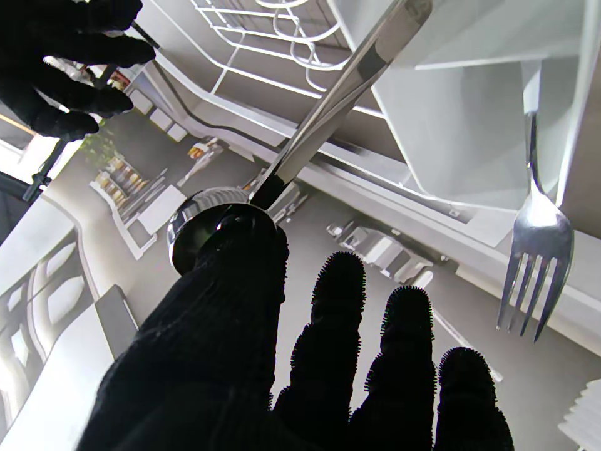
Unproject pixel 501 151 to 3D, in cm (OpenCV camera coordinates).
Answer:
(8.9, -3.3, 15.5)

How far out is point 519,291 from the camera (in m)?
0.15

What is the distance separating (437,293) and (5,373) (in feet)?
2.72

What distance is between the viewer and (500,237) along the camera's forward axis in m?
0.38

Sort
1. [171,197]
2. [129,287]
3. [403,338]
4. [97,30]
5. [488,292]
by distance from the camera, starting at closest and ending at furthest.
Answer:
[403,338], [97,30], [488,292], [129,287], [171,197]

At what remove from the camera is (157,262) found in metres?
0.59

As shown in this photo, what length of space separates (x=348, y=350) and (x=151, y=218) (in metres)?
0.64

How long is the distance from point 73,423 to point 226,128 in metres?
0.61

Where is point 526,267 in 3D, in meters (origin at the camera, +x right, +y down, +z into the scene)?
(0.095, 0.018, 0.143)

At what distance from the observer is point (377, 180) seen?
1.622ft

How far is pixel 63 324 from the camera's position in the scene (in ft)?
2.00

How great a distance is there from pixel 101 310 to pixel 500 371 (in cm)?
58.9

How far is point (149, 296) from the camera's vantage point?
21.47 inches

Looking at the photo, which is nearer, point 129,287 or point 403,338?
point 403,338

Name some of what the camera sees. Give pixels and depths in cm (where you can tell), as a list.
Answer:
- polished steel spoon (305, 138)
- white plastic cutlery holder (468, 119): 15.2 cm

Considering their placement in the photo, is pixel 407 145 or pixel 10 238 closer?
pixel 407 145

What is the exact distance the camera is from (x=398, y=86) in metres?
0.12

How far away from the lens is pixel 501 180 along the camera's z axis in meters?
0.15
